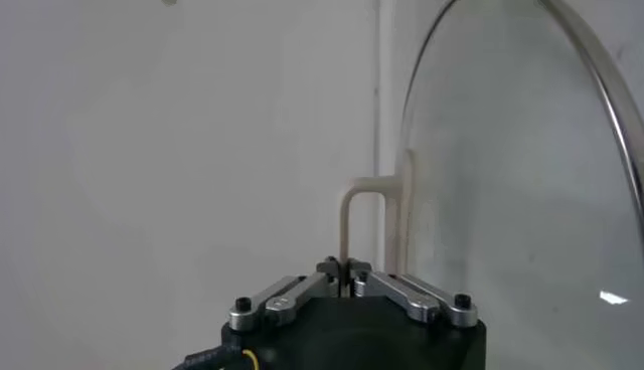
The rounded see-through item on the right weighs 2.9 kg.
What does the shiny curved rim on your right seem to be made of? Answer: Metal
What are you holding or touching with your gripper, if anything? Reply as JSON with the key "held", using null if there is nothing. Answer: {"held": "pale handle"}
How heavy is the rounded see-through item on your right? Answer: 2.9 kg
What's the range from the camera to the handle near (x=363, y=212)? Answer: 56.6 cm
How much distance lies between the handle near (x=363, y=212) and the surface at (x=18, y=174), point to point? Answer: 59.1 cm
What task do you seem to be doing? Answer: Grasping or moving a clear lid
Which is closer to the camera if you compare the surface at (x=0, y=232) and the surface at (x=212, y=14)? Answer: the surface at (x=212, y=14)
